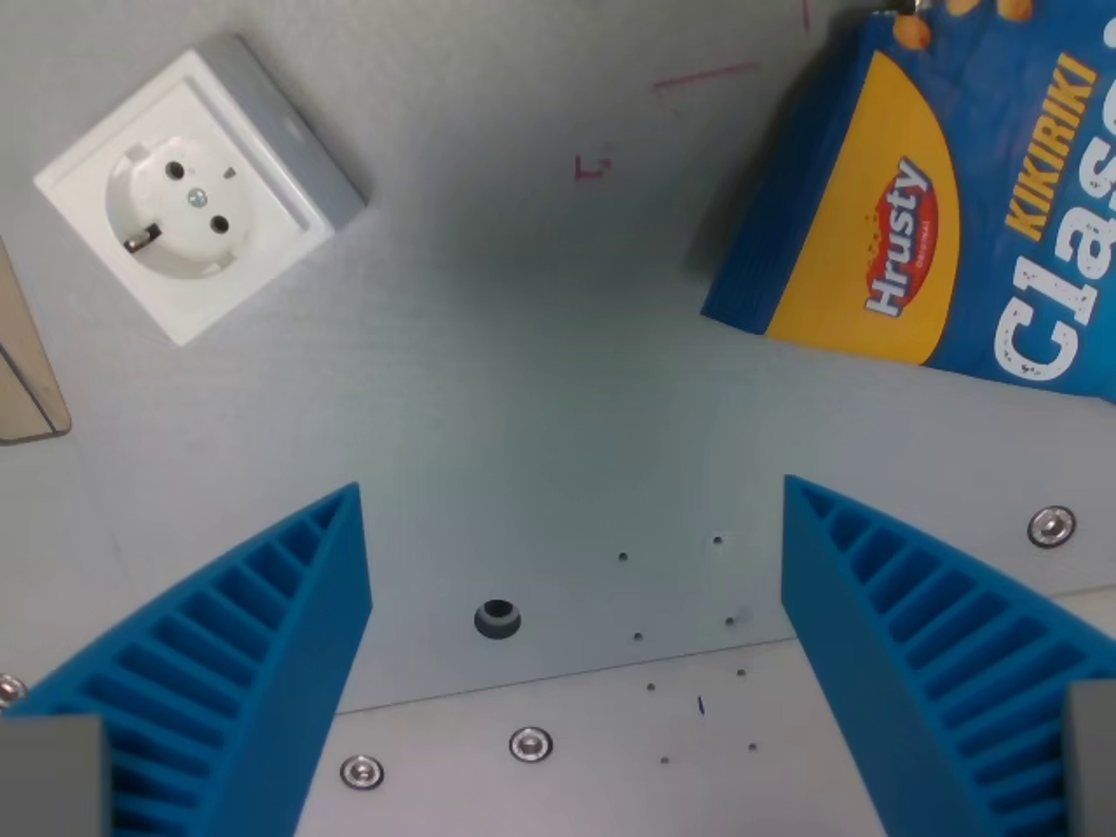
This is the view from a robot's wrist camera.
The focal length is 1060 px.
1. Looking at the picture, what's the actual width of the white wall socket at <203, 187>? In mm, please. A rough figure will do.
approximately 72 millimeters
